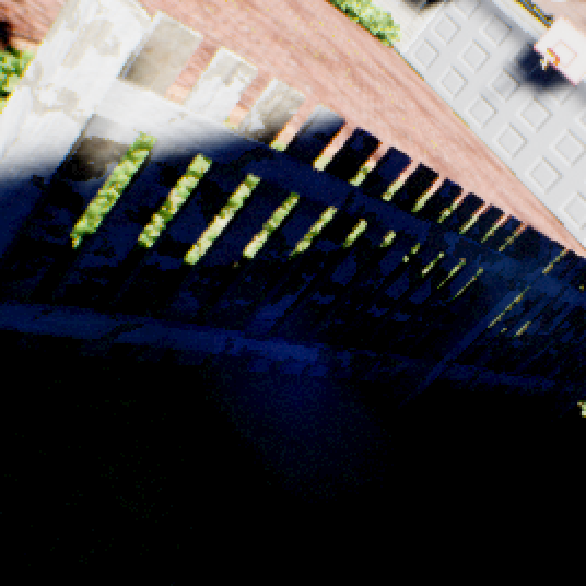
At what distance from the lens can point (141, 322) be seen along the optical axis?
2.66 metres

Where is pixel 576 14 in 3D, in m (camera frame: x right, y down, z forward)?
(7.69, -7.56, 18.24)

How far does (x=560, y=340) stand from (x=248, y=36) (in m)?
7.30

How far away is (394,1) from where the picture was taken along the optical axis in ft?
68.3

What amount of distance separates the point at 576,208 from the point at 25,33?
14.1m

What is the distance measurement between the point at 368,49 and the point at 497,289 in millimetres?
15449

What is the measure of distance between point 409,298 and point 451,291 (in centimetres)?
29

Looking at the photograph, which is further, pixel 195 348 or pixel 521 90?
pixel 521 90

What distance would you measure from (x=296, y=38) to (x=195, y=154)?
1110 centimetres

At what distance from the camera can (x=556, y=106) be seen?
701 inches

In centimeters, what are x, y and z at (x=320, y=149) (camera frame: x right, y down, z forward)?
(11, -49, 247)

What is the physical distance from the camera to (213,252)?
2.61m

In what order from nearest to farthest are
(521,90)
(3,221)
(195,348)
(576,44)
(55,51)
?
1. (55,51)
2. (3,221)
3. (195,348)
4. (576,44)
5. (521,90)

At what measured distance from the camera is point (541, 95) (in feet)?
59.6

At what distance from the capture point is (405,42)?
21.6 metres

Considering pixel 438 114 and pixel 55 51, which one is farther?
pixel 438 114

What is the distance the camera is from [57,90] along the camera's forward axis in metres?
1.83

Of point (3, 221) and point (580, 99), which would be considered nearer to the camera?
point (3, 221)

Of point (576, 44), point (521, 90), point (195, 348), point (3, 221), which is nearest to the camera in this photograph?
point (3, 221)

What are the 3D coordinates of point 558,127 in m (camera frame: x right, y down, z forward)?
(6.99, -4.35, 17.65)

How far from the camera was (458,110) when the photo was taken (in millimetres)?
19930

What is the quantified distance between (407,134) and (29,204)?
1118cm

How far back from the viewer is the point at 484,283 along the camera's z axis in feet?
12.3
